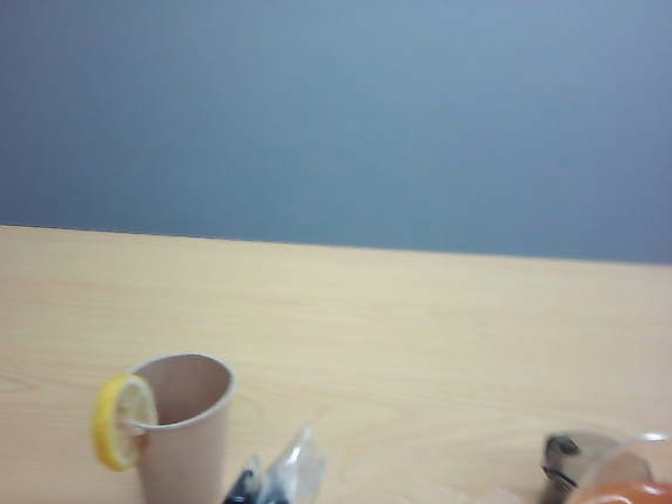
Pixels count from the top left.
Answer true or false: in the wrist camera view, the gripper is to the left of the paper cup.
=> false
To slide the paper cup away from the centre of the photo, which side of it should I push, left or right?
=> right
